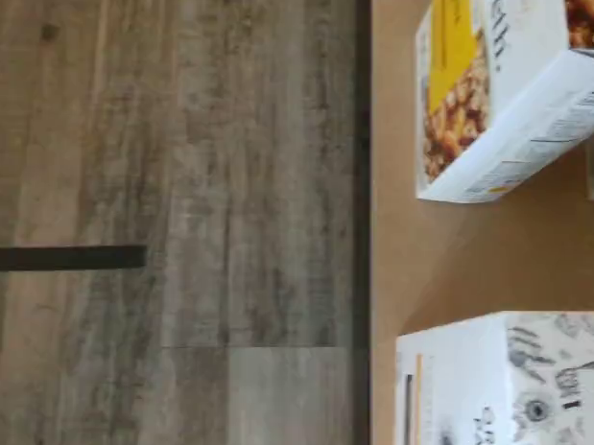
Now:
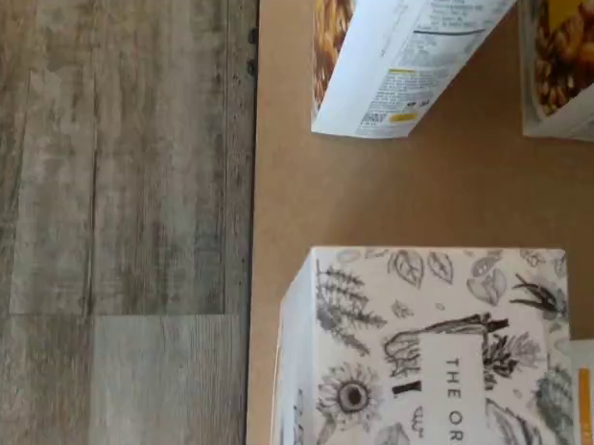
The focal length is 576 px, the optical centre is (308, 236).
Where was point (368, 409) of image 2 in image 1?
[548, 419]
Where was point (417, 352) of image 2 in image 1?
[577, 382]
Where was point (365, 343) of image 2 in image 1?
[542, 376]
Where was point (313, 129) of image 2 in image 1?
[418, 196]
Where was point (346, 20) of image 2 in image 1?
[477, 132]
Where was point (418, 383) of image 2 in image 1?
[579, 401]
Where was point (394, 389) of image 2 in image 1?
[564, 406]
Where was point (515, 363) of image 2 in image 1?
out of view
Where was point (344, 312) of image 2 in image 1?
[527, 355]
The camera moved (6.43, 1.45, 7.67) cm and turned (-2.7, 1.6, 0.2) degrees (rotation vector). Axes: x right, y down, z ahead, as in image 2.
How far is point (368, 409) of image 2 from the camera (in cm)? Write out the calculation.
In image 1: (548, 419)
Lens distortion: small
Corrected for the turn = (548, 419) rotated by (2.7, -1.6, -0.2) degrees = (527, 387)
Parallax in x = 527 - 368 = 159 px
Pixels from centre = 527 - 308 = 219 px
Depth = (focal length * move right - pixels from centre * move ahead) / parallax = (576 * 6.43 - 219 * 7.67) / 159 = (3703.68 - 1679.73) / 159 = 2023.95 / 159 = 12.7 cm
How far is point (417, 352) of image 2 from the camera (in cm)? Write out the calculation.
In image 1: (577, 382)
Lens distortion: small
Corrected for the turn = (577, 382) rotated by (2.7, -1.6, -0.2) degrees = (555, 351)
Parallax in x = 555 - 417 = 138 px
Pixels from centre = 555 - 308 = 247 px
Depth = (focal length * move right - pixels from centre * move ahead) / parallax = (576 * 6.43 - 247 * 7.67) / 138 = (3703.68 - 1894.49) / 138 = 1809.19 / 138 = 13.1 cm
